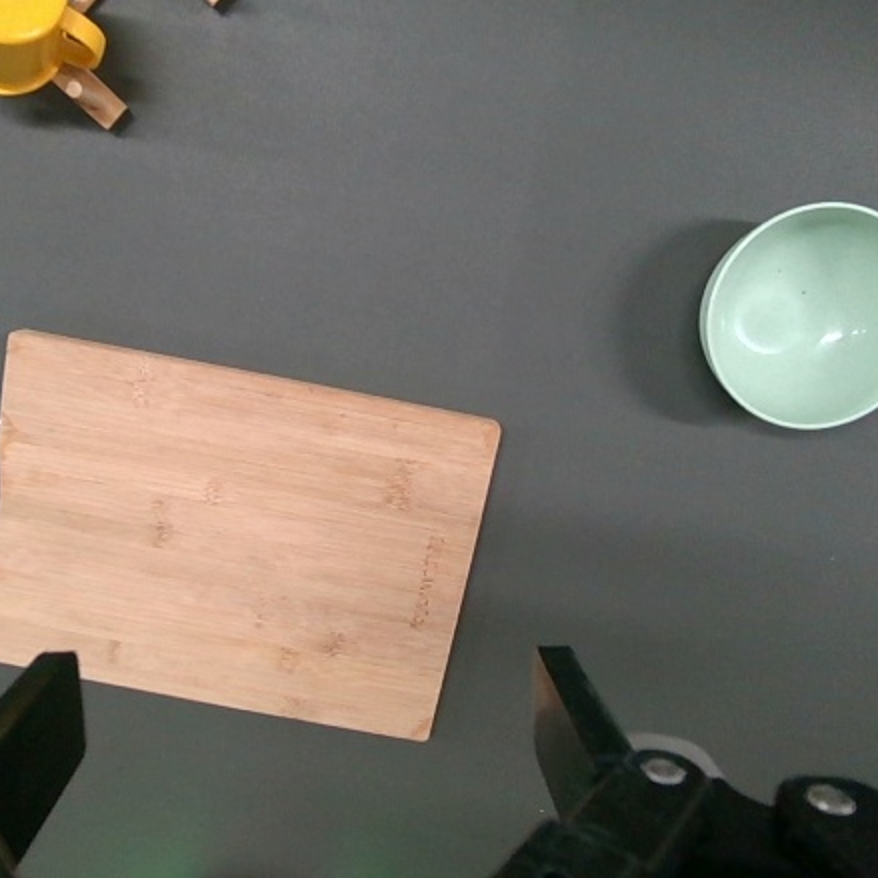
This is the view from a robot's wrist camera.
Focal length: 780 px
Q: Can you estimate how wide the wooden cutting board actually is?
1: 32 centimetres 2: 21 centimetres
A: 1
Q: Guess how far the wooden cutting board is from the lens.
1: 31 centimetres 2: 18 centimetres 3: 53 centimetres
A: 3
